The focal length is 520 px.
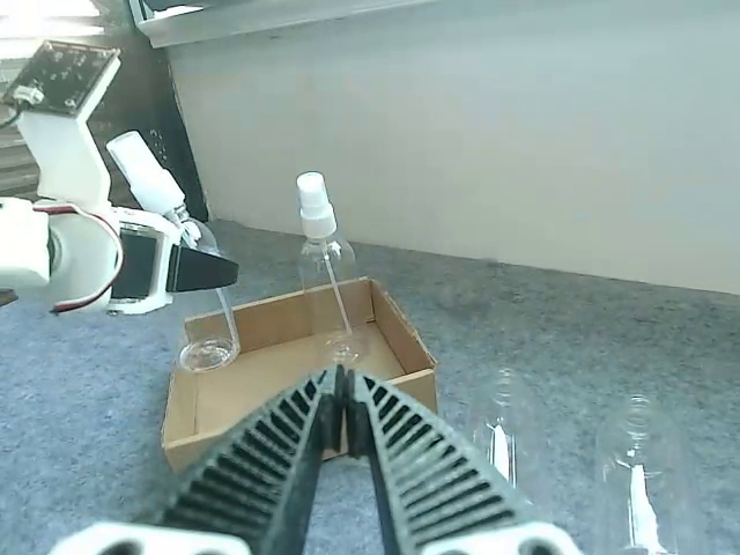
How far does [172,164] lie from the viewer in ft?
2.284

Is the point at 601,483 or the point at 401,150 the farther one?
the point at 401,150

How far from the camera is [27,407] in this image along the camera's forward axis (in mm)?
393

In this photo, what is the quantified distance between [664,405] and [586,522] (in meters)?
0.102

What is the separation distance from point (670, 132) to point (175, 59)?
0.555m

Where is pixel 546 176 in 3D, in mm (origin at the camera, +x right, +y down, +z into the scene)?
(138, -86, 443)

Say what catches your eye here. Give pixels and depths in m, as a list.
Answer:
- pale wall (520,139): 0.441 m

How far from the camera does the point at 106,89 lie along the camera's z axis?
622mm

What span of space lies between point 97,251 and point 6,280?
0.110 ft

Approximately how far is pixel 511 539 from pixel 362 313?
330mm

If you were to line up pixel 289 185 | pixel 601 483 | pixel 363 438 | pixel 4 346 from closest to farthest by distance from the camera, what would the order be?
pixel 363 438, pixel 601 483, pixel 4 346, pixel 289 185

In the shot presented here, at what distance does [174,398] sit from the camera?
12.77 inches

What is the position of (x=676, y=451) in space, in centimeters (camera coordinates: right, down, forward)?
(15.5, 9.1, 27.5)

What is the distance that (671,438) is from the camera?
0.930 ft

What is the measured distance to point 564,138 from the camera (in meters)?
0.420

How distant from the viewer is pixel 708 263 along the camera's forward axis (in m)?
0.401

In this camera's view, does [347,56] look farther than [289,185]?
No

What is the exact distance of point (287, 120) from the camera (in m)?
0.581
